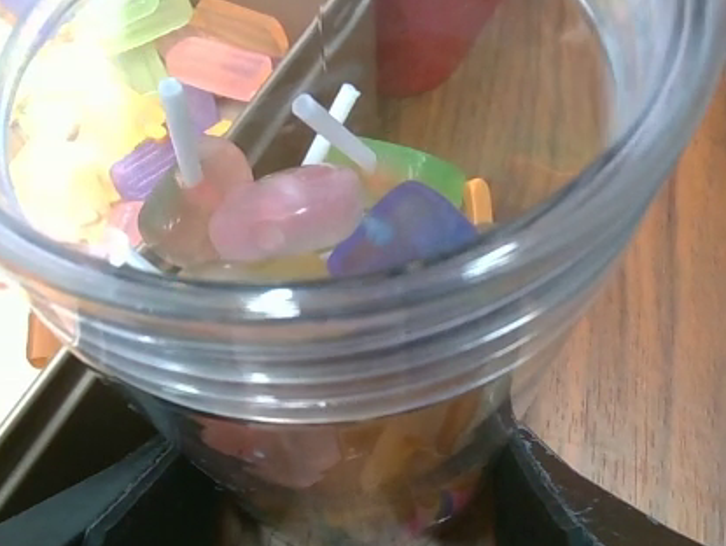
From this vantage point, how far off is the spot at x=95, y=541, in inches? 3.2 inches
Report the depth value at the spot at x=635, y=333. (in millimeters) 168 millimeters
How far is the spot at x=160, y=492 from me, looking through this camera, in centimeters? 10.5 centimeters
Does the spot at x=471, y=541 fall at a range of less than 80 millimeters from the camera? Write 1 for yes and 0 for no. 0
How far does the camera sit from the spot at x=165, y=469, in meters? 0.110 meters
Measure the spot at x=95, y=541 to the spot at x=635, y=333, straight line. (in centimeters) 13.4 centimeters
